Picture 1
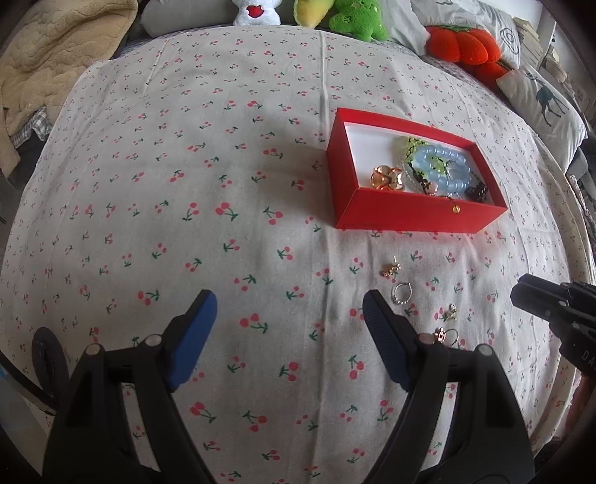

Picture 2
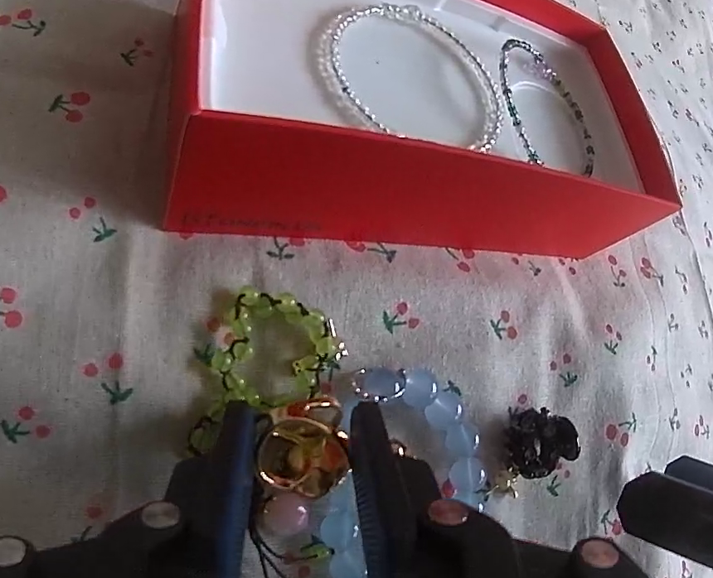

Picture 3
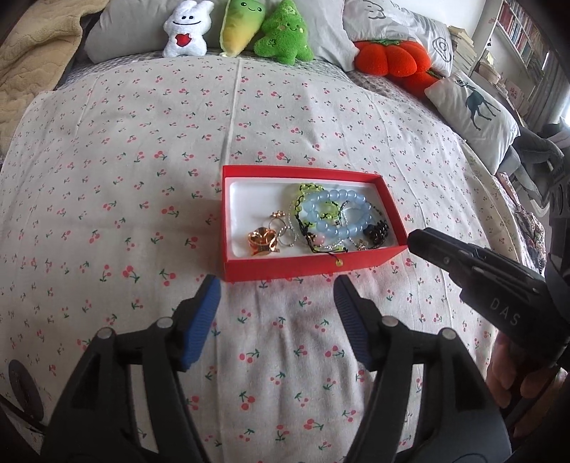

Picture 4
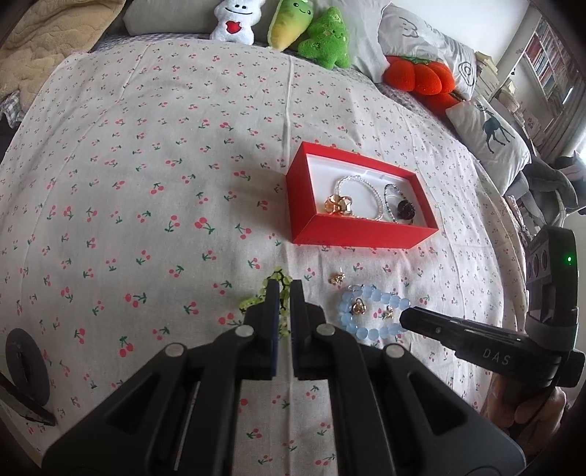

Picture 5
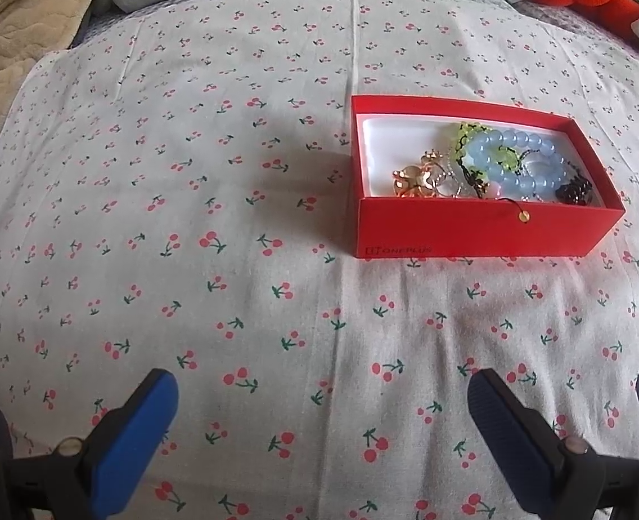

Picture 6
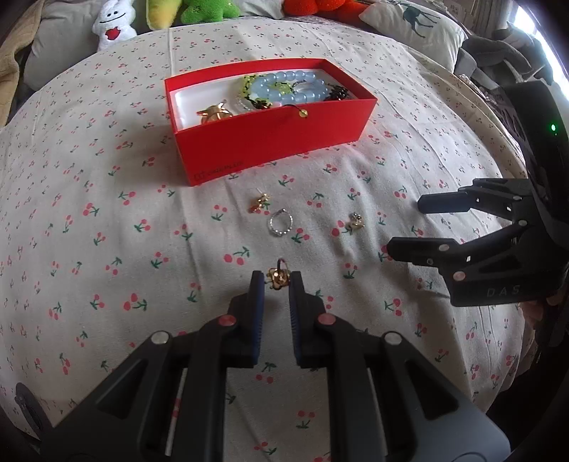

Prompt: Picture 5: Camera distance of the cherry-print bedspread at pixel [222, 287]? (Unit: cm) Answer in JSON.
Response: {"estimate_cm": 19.5}

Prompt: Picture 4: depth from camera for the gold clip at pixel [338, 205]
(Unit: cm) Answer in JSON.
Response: {"estimate_cm": 20.6}

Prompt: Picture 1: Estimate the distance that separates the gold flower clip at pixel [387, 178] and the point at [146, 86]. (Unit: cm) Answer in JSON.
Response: {"estimate_cm": 39.8}

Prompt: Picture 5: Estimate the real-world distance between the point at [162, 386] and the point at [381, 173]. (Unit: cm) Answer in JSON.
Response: {"estimate_cm": 16.3}

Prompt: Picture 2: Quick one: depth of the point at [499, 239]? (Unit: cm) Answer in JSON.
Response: {"estimate_cm": 17.8}

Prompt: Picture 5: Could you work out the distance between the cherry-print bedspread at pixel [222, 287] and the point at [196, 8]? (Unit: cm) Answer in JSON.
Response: {"estimate_cm": 40.8}

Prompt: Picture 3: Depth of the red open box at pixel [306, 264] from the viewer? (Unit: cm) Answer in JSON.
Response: {"estimate_cm": 18.0}

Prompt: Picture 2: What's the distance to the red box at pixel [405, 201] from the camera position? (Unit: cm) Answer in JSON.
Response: {"estimate_cm": 14.1}

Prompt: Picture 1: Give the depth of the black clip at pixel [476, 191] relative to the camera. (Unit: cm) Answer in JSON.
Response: {"estimate_cm": 16.4}

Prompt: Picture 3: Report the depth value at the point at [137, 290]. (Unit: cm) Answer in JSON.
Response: {"estimate_cm": 15.9}

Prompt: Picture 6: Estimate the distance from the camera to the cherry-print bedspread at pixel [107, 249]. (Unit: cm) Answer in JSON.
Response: {"estimate_cm": 12.2}

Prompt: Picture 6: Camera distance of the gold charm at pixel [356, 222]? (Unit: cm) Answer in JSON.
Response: {"estimate_cm": 16.2}

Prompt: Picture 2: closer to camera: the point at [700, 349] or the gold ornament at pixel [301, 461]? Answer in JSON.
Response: {"estimate": "gold ornament at pixel [301, 461]"}

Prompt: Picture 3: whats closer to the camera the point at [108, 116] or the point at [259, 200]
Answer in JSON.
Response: {"estimate": "point at [259, 200]"}

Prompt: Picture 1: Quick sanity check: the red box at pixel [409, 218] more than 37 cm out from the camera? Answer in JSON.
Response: {"estimate": false}

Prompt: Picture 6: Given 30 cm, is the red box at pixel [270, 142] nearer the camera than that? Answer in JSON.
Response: {"estimate": true}

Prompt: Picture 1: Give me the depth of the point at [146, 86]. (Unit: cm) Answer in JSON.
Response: {"estimate_cm": 27.5}

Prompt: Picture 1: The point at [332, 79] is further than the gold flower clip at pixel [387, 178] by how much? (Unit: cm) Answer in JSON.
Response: {"estimate_cm": 13.1}

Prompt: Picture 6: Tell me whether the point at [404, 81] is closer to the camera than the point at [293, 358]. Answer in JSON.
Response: {"estimate": false}

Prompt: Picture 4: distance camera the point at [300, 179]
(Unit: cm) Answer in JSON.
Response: {"estimate_cm": 22.3}

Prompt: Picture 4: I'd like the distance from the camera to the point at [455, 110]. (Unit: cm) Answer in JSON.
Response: {"estimate_cm": 59.1}

